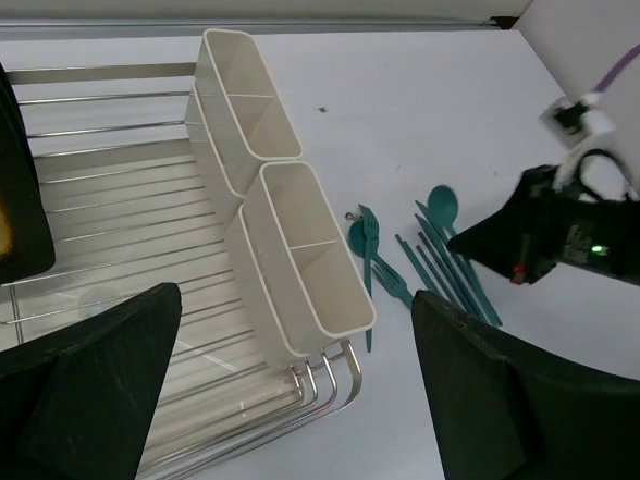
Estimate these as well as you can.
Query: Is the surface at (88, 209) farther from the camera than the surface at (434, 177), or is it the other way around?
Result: The surface at (434, 177).
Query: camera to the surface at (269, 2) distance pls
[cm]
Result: Around 63.7 centimetres.
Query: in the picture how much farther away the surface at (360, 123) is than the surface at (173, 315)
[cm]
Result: Around 45.7 centimetres.
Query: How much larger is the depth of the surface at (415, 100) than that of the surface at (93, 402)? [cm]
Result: Around 57.1 centimetres.
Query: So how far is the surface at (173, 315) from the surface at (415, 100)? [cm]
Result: Around 60.3 centimetres.
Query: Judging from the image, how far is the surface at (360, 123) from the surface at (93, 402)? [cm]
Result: Around 55.7 centimetres.
